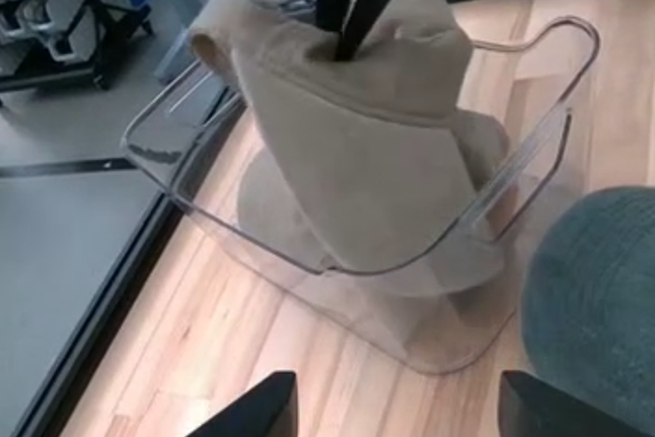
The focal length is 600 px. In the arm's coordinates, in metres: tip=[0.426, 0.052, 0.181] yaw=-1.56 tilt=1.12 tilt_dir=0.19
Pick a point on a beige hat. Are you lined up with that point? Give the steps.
Beige hat: pixel (361, 134)
Spot straight below the gripper: below the picture
Gap right in the picture: about -0.020 m
Gap up in the picture: about 0.160 m
Picture right, in the arm's axes = (cos(yaw), sin(yaw)) = (cos(-1.56), sin(-1.56)) = (0.011, -1.000)
Picture up, in the arm's axes = (-sin(yaw), cos(yaw)) = (1.000, 0.011)
Move = gap right * picture right + gap up * picture up = -0.020 * (0.011, -1.000) + 0.160 * (1.000, 0.011) = (0.160, 0.022) m
Target = tip + move = (0.426, 0.052) + (0.160, 0.022) = (0.586, 0.074) m
Distance to move = sqrt(0.160^2 + 0.022^2) = 0.162 m
Lined up (within 0.02 m)? 0.162 >= 0.02, so no
